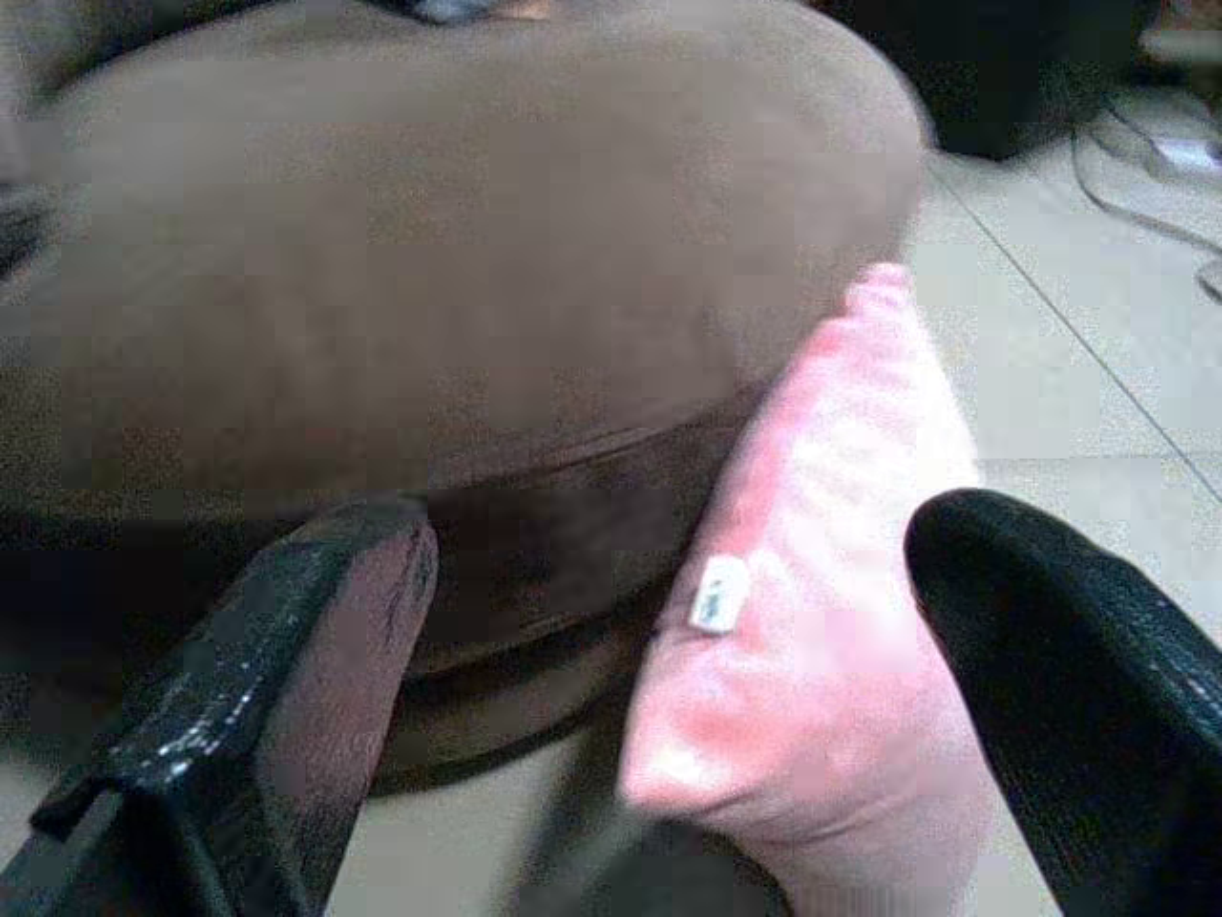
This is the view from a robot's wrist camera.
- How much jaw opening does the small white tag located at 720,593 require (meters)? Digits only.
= 0.020
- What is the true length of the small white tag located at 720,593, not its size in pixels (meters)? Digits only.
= 0.035
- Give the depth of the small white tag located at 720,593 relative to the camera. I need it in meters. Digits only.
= 0.334
